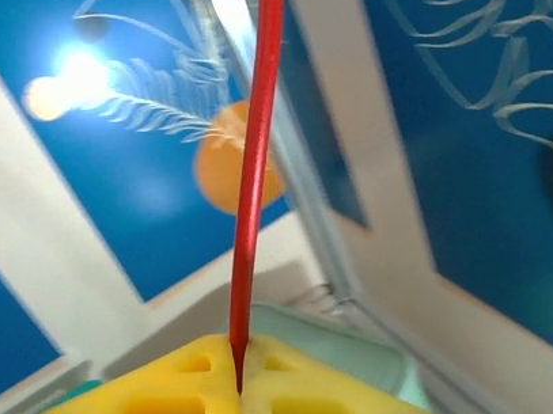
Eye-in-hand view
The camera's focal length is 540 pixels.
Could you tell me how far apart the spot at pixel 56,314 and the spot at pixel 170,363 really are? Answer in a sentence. The distance is about 66.5 centimeters.
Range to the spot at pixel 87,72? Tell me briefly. Roughly 59.3 centimeters.
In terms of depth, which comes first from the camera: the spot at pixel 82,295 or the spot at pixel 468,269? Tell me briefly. The spot at pixel 468,269.
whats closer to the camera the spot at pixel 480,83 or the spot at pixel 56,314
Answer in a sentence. That's the spot at pixel 480,83.
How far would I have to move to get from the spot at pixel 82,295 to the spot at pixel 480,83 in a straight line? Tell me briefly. 54.0 centimeters
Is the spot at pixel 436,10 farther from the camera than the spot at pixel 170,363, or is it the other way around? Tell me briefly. The spot at pixel 436,10, I'd say.
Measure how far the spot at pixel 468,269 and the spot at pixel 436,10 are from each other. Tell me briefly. 26.5 centimeters or so.
